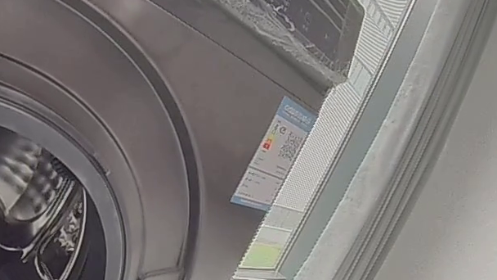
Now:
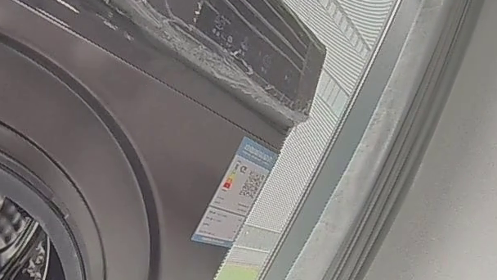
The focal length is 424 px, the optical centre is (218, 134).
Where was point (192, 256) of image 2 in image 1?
[230, 219]
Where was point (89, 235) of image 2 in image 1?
[129, 193]
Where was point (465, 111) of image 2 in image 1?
[491, 89]
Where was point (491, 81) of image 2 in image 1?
out of view
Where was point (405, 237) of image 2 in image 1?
[429, 215]
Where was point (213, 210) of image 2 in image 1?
[252, 171]
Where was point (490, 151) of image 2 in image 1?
out of view
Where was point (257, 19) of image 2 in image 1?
out of view
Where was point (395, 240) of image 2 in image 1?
[419, 218]
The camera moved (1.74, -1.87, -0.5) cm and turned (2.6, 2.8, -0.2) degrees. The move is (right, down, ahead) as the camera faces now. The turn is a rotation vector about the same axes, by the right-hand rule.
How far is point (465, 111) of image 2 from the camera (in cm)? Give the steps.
Match in image 1: (491, 89)
Lens distortion: too large to triangulate
Depth ~ 222.2 cm
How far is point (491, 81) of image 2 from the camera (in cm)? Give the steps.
Match in image 1: out of view, so can't triangulate
Depth ~ 217.9 cm
